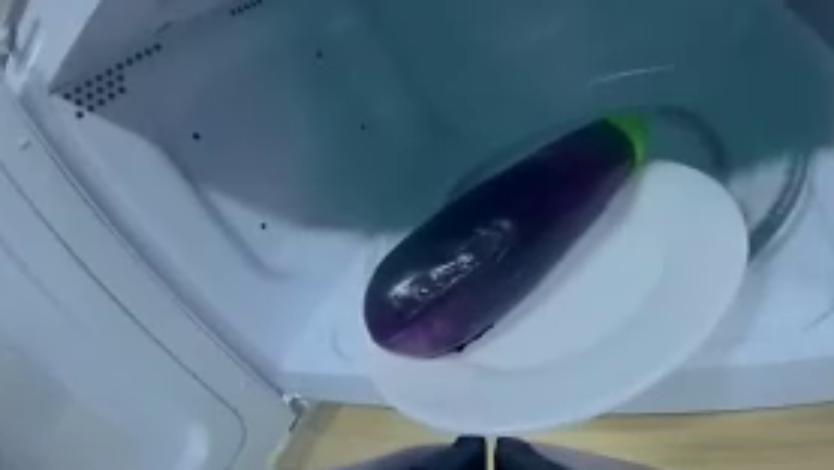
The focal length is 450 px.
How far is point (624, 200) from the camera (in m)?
0.180
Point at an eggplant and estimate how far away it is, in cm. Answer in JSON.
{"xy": [486, 248], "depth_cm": 15.8}
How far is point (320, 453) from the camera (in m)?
0.237
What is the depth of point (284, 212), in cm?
27.1
